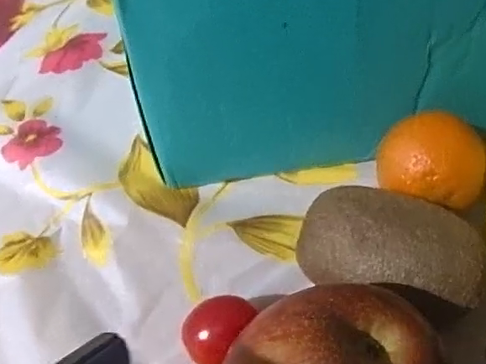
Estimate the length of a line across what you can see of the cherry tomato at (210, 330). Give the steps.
Real span ≈ 2.6 cm
Edges: (191, 359), (234, 296)
Span in pixels = √((234 - 191)² + (359 - 296)²) = 76 px
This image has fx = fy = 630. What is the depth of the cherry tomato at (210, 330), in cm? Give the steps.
Depth = focal length · real span / span in pixels = 630 · 2.6 / 76 = 21.6 cm
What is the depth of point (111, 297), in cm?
22.4
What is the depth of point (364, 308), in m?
0.169
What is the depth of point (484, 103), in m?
0.250
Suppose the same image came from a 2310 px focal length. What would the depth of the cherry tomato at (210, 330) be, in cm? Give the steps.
Depth = focal length · real span / span in pixels = 2310 · 2.6 / 76 = 79.0 cm
